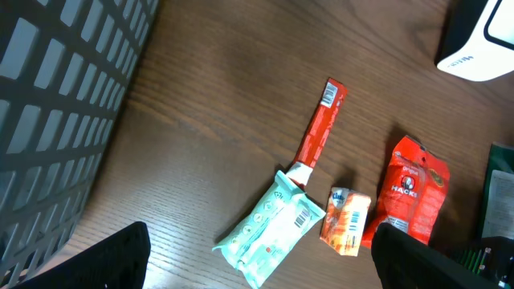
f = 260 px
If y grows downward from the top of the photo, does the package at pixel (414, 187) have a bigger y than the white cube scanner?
yes
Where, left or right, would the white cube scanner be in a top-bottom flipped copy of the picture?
right
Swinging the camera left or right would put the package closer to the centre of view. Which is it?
right
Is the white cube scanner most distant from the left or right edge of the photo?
left
